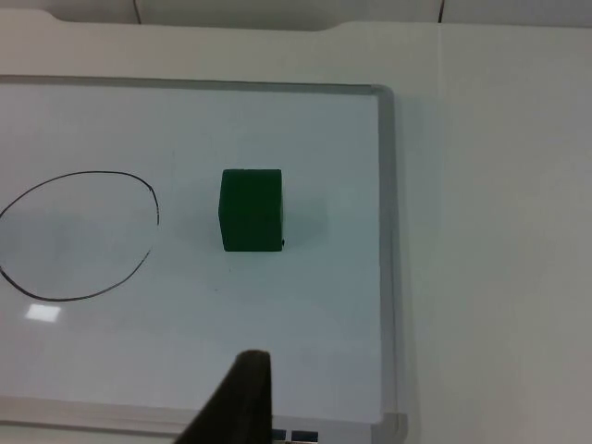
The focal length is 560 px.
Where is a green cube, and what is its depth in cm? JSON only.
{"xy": [250, 208], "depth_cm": 43.2}
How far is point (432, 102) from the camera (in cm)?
59.4
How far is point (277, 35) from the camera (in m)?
0.686
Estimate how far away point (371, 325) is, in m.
0.422
